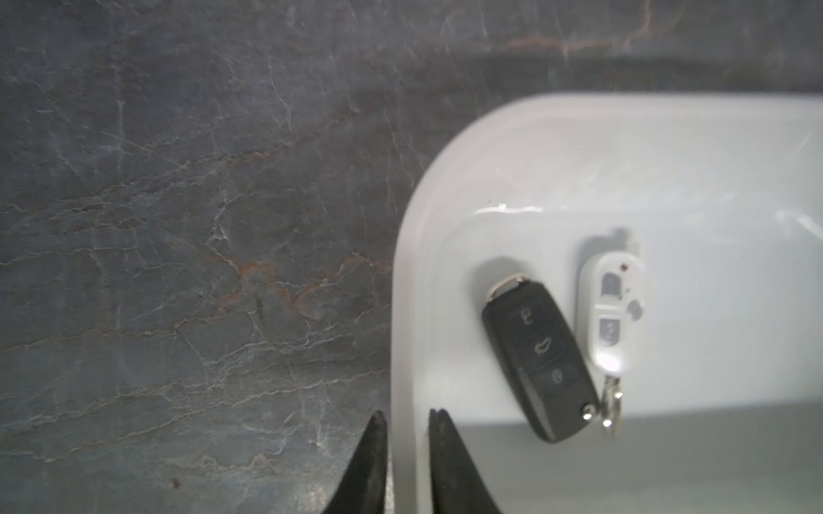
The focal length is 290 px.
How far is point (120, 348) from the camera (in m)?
0.133
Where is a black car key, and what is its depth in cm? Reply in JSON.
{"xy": [527, 327], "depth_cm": 12.7}
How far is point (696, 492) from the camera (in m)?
0.143
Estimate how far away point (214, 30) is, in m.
0.143
